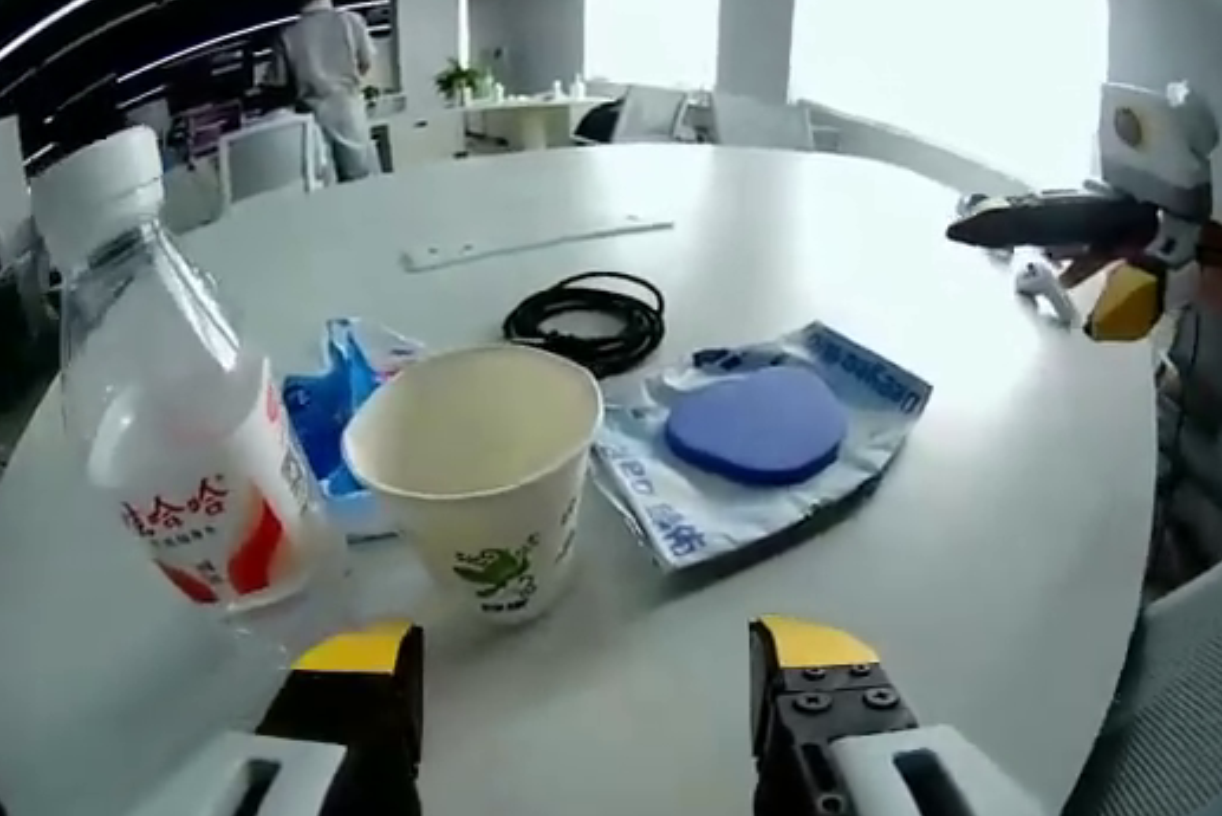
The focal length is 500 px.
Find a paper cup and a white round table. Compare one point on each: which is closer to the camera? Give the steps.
Paper cup: pixel (476, 474), depth ≈ 16.9 cm
White round table: pixel (833, 192), depth ≈ 77.1 cm
Depths: 16.9 < 77.1
Answer: paper cup
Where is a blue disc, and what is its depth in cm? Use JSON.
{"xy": [762, 429], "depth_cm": 23.8}
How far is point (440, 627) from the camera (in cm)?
16.9
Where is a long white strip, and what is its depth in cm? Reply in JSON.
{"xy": [533, 244], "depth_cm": 47.2}
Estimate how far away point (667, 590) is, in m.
0.183
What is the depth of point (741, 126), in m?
1.330
